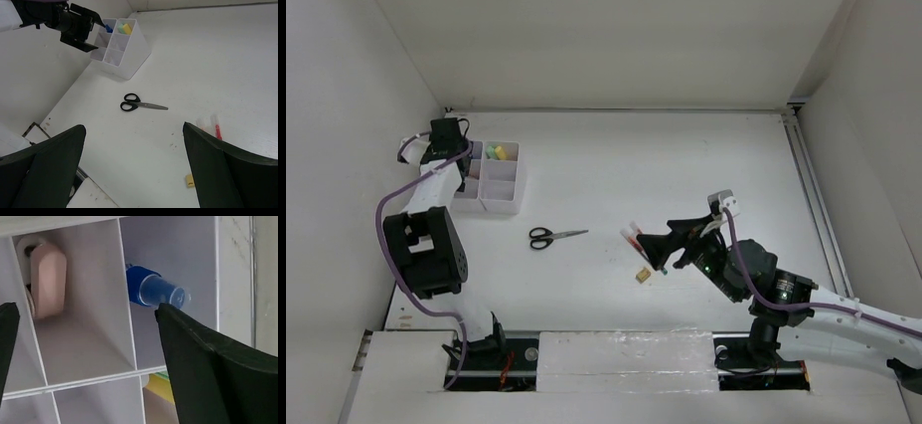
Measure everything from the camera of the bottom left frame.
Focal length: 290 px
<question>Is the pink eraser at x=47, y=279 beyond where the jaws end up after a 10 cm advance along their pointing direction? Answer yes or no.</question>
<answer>no</answer>
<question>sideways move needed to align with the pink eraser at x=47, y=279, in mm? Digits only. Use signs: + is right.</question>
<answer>-33</answer>
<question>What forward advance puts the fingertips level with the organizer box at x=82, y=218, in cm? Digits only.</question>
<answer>3.6</answer>
